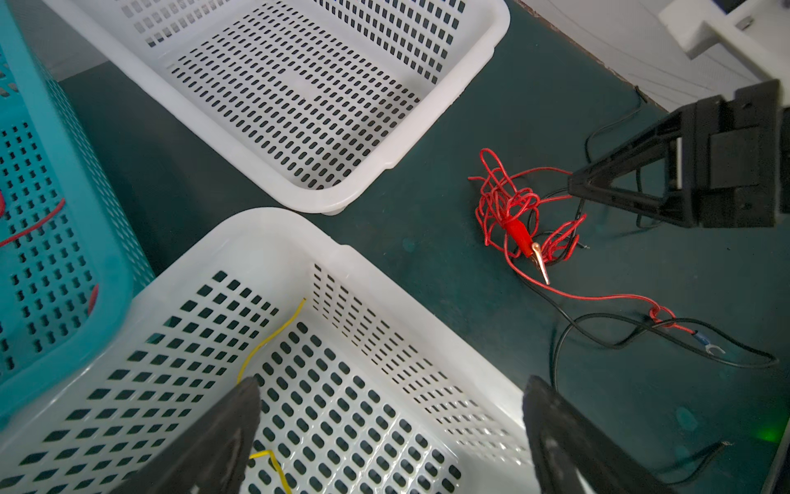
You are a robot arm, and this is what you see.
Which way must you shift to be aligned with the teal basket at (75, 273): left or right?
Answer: Left
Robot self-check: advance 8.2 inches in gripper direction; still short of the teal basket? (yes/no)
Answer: No
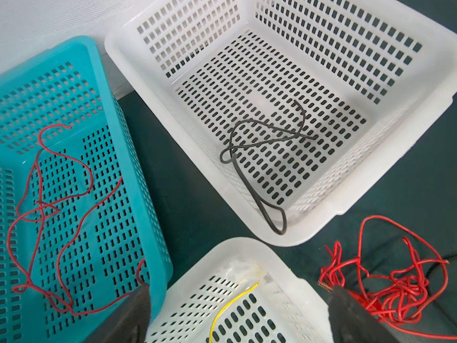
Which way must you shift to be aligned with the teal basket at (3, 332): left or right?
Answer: Left
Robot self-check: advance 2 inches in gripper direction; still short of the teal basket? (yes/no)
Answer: Yes
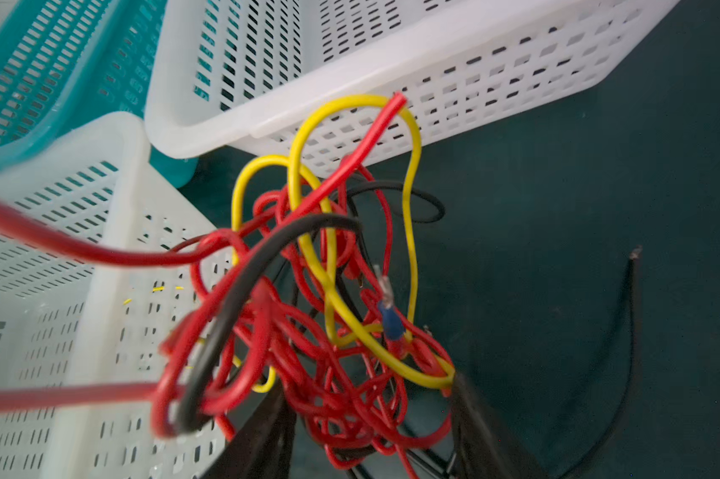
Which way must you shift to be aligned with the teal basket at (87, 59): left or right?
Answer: Left
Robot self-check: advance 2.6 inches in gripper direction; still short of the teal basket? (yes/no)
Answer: Yes
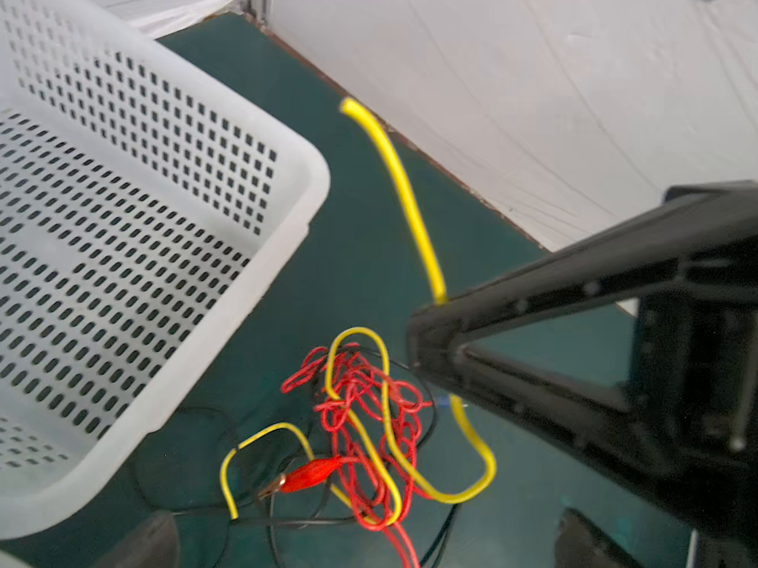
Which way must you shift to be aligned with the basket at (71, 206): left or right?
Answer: Left
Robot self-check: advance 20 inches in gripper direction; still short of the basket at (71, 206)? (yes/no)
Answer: No
